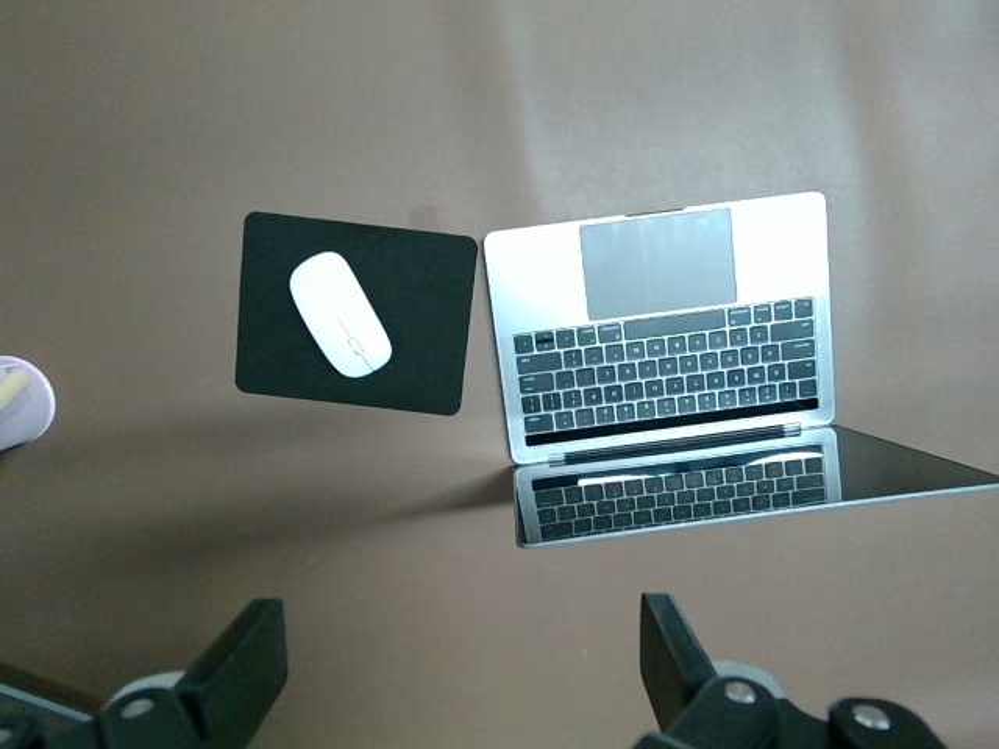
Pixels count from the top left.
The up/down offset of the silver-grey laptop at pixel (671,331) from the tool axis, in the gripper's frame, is 73mm up.
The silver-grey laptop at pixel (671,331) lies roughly 426mm from the fingertips.
